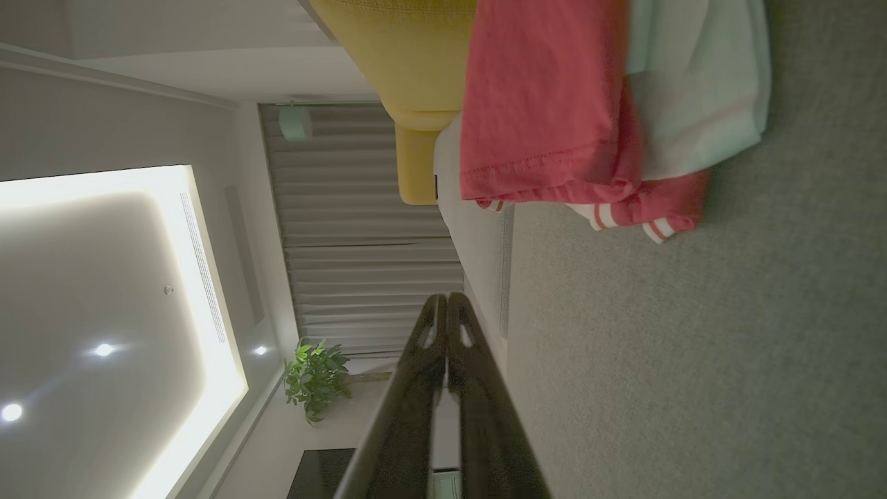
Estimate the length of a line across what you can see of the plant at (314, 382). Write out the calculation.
True span ≈ 57.4 cm
Endpoints: (287, 384), (344, 381)
Span in pixels = √((344 − 287)² + (384 − 381)²) = 57 px
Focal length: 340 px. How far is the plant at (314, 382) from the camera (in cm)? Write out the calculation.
Depth = focal length × true span ÷ span in pixels = 340 × 57.4 ÷ 57 = 342.4 cm
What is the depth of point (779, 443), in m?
0.11
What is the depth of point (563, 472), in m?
0.27
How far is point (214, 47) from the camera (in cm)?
158.6
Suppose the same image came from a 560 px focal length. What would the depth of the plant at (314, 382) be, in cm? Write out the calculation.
Depth = focal length × true span ÷ span in pixels = 560 × 57.4 ÷ 57 = 563.9 cm
